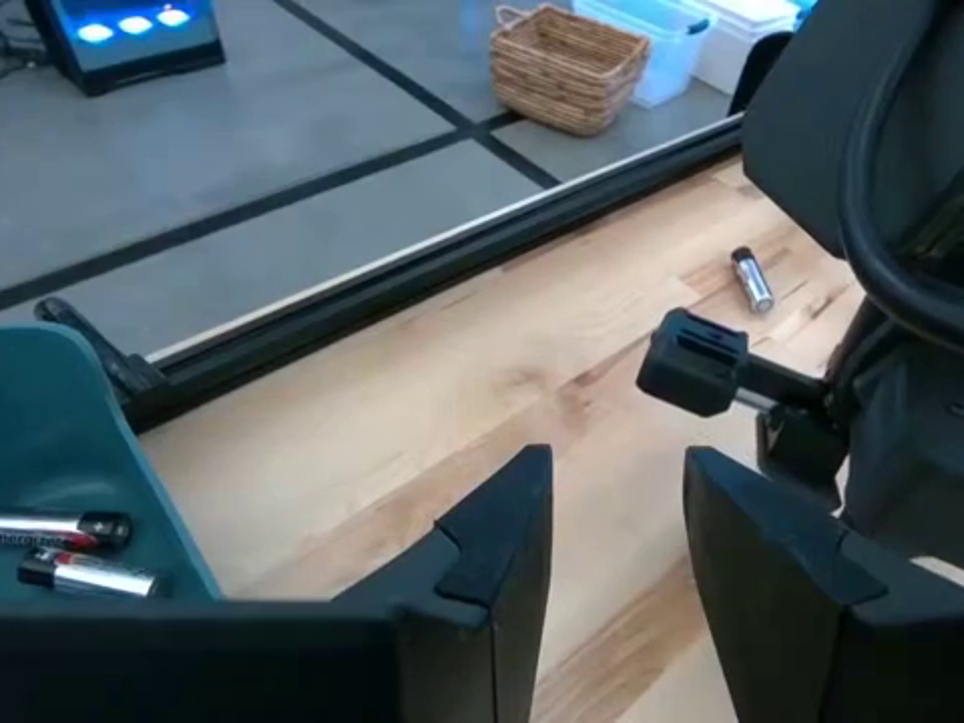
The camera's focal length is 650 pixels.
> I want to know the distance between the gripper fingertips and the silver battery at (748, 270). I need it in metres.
0.324
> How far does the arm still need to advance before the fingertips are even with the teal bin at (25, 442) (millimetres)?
124
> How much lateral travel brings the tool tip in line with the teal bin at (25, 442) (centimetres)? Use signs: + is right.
-21.6
